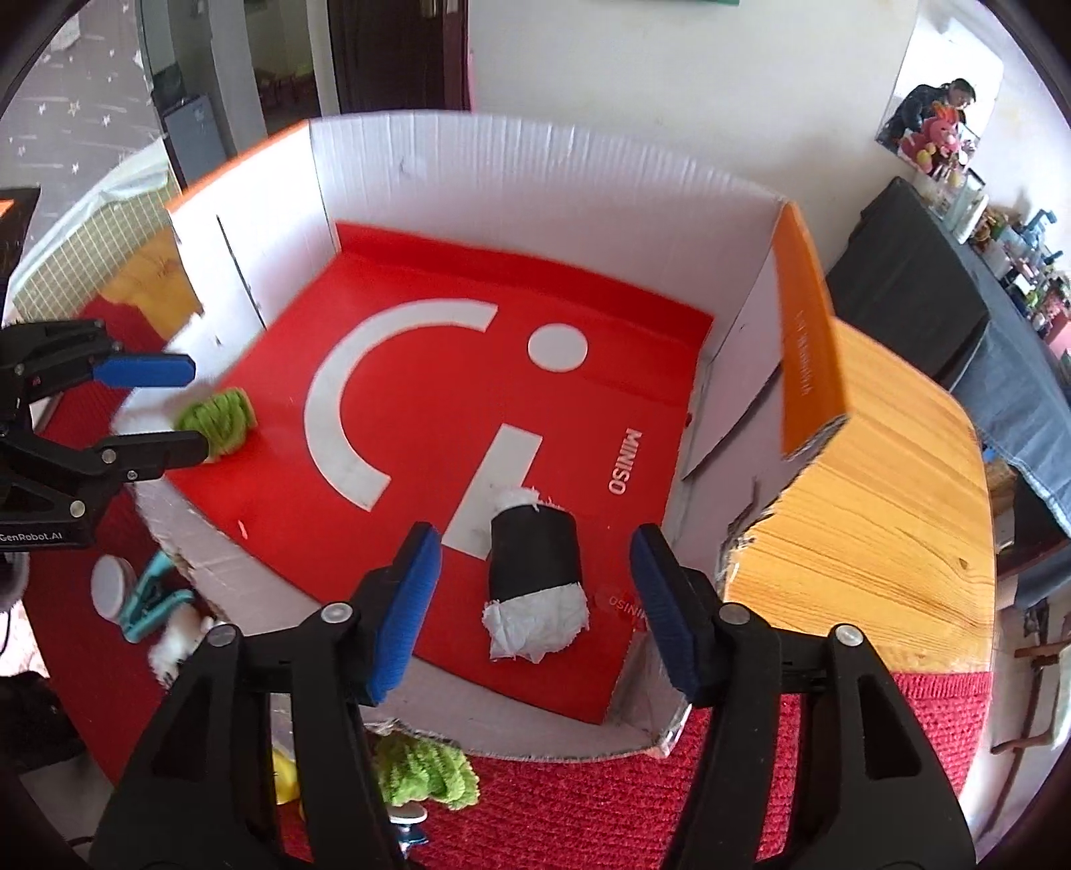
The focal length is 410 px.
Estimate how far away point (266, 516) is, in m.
0.174
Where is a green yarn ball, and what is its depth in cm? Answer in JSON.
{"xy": [225, 418], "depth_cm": 17.2}
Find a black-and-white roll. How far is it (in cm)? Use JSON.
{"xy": [537, 612], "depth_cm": 13.6}
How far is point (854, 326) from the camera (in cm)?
76.5
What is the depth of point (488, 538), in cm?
17.8
